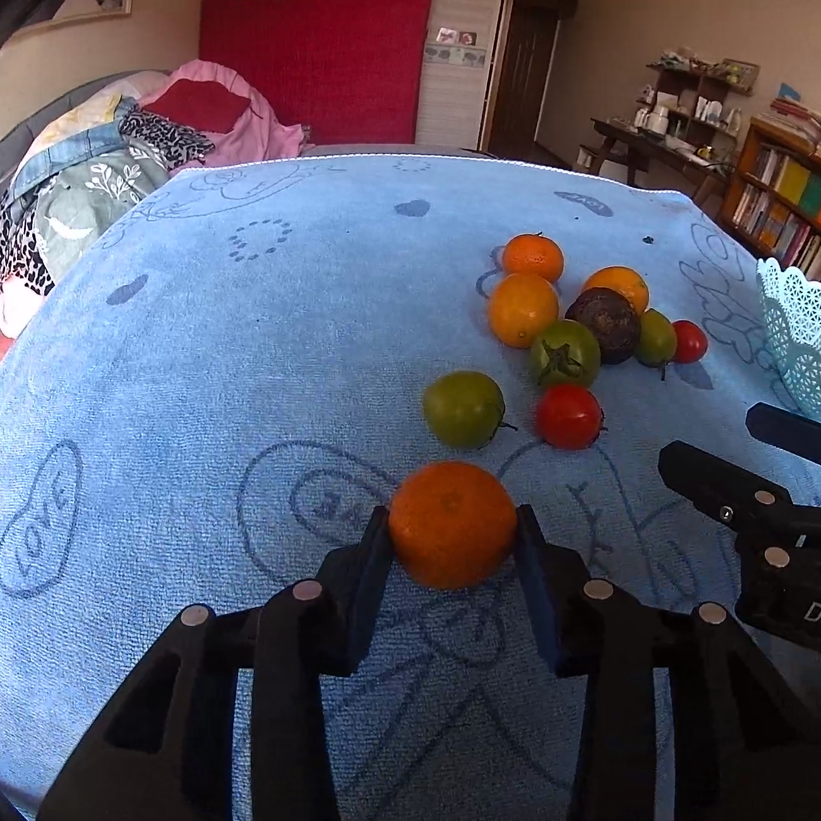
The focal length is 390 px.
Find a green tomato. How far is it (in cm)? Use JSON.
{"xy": [563, 352], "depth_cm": 15.6}
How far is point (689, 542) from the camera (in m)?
0.137
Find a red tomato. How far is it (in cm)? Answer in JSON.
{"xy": [570, 417], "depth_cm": 14.6}
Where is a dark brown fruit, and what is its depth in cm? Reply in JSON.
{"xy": [605, 312], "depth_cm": 18.4}
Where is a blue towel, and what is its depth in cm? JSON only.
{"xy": [205, 414], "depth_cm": 14.0}
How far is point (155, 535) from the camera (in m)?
0.105
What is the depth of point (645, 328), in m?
0.192
